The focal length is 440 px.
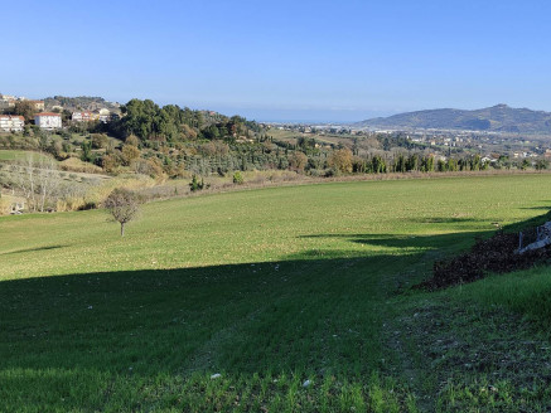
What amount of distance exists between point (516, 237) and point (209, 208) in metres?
43.5

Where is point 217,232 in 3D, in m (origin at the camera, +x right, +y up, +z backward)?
(-5.05, -2.25, -37.82)

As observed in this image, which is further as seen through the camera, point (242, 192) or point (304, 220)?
point (242, 192)

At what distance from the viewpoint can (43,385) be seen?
676cm

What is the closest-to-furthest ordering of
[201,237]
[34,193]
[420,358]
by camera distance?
[420,358]
[201,237]
[34,193]

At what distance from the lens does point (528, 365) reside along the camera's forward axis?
5924mm

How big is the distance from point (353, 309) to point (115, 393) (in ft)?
23.8

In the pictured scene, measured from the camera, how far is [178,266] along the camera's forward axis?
23.9 metres

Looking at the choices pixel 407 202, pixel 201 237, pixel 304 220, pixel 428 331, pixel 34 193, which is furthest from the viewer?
pixel 34 193

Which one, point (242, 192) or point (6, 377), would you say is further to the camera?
point (242, 192)

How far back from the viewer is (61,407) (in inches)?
227

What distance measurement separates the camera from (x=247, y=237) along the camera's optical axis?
34.0m

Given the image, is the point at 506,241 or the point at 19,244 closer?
the point at 506,241

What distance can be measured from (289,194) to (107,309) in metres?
54.9

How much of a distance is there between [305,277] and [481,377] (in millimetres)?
13378

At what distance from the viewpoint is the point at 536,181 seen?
71810 millimetres

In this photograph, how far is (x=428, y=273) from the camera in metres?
17.2

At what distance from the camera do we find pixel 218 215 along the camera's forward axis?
4999 cm

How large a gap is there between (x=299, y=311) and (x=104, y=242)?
99.5ft

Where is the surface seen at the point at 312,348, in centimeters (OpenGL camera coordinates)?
(70, -271, -841)

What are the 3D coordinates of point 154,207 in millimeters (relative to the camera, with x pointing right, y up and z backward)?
(-18562, -102, -66431)

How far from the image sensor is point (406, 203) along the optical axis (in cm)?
5109

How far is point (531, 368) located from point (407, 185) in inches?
2727
